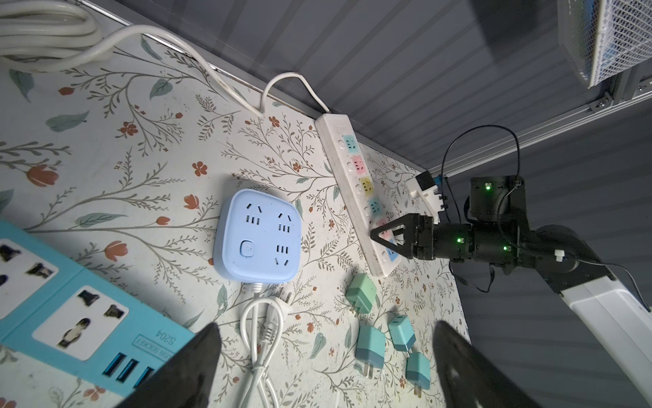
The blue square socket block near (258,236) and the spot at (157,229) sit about 97 mm from each other.
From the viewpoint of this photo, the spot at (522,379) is 625 mm away.
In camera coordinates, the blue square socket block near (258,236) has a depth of 261 mm.
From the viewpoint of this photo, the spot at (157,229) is 223 mm away.
